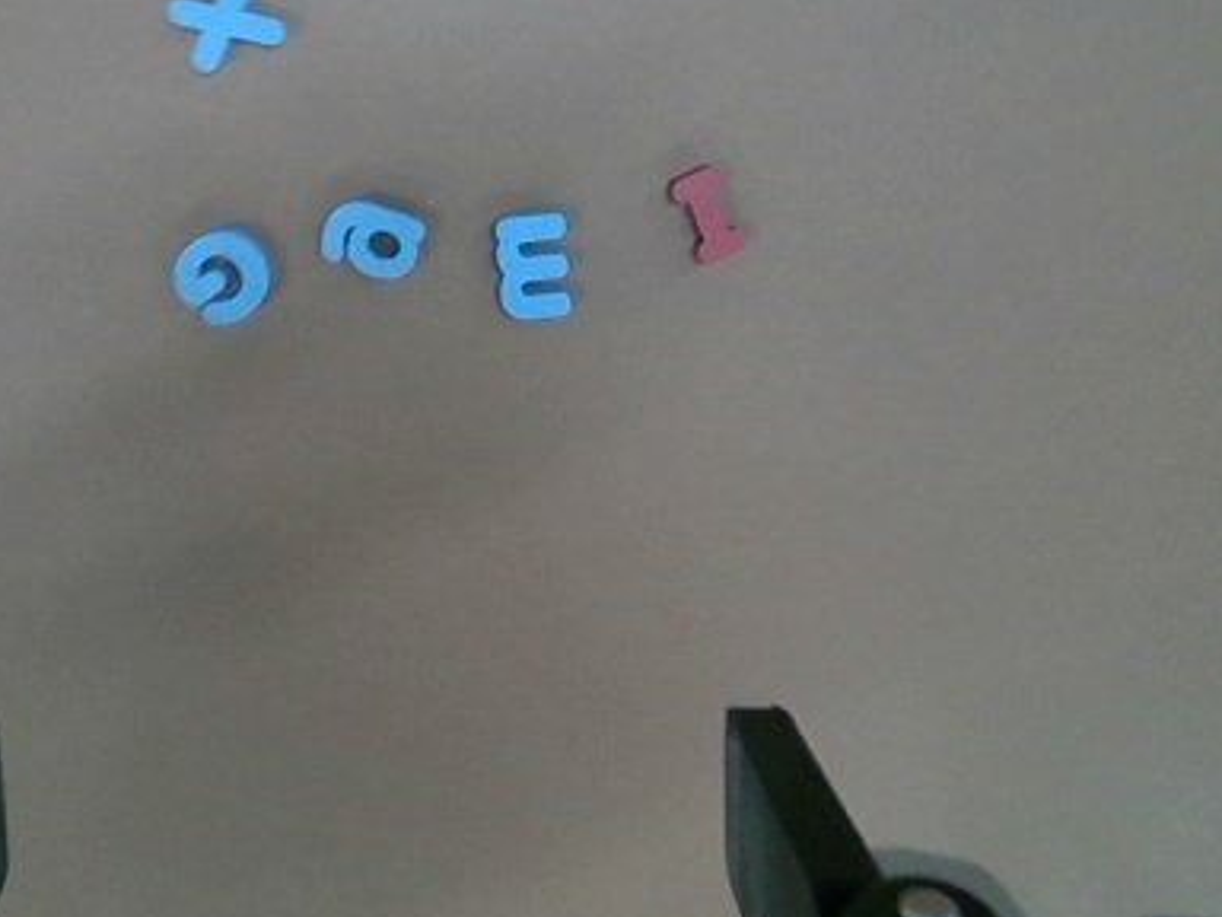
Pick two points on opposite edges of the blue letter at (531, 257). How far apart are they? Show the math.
Real span ≈ 3.6 cm
Edge pixels: (528, 215), (536, 320)
Span in the image = √((536 − 528)² + (320 − 215)²) = 105 px
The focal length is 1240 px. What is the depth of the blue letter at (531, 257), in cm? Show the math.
Distance = focal length × real span / span in the image = 1240 × 3.6 / 105 = 42.5 cm
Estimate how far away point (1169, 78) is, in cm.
41.8
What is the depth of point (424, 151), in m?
0.42
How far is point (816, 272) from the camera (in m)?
0.43
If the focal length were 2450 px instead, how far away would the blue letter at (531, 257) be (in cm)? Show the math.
Distance = focal length × real span / span in the image = 2450 × 3.6 / 105 = 84.0 cm
